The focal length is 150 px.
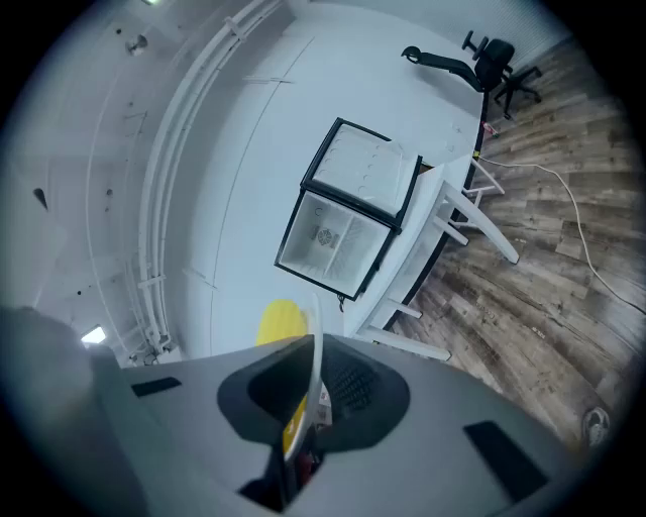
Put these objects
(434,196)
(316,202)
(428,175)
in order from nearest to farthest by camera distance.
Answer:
(434,196) < (428,175) < (316,202)

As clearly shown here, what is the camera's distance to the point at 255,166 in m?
1.258

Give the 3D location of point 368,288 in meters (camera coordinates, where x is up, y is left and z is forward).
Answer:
(-0.142, -0.243, 0.723)

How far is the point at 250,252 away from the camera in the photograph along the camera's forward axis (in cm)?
147.6

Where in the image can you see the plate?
(315,349)

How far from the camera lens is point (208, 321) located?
6.003 ft

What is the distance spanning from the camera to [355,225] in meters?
0.857

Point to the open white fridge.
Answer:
[347, 213]

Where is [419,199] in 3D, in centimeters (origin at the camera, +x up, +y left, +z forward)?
(25.2, -42.0, 55.1)

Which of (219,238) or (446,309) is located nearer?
(446,309)

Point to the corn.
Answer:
(280, 321)

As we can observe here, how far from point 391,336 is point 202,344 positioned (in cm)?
288.3

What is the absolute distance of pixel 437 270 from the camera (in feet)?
3.882

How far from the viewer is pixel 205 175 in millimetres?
1321

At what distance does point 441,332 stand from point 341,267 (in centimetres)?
88.9

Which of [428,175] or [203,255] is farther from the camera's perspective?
[203,255]

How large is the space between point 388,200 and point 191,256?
85.44 inches

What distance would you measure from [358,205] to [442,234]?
1142 mm

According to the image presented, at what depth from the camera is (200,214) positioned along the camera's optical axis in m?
1.444

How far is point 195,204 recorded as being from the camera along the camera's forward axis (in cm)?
141.7
